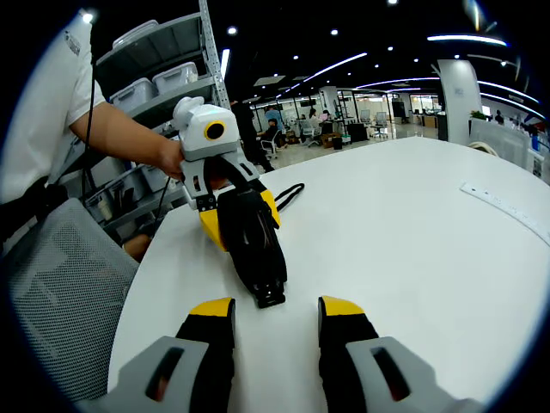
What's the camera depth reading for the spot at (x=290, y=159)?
About 3.8 metres.
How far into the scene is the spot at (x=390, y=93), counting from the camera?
Depth: 4.4 metres.
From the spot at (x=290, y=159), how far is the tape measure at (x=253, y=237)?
Approximately 3.9 metres.
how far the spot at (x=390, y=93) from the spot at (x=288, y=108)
It's about 3.7 metres.
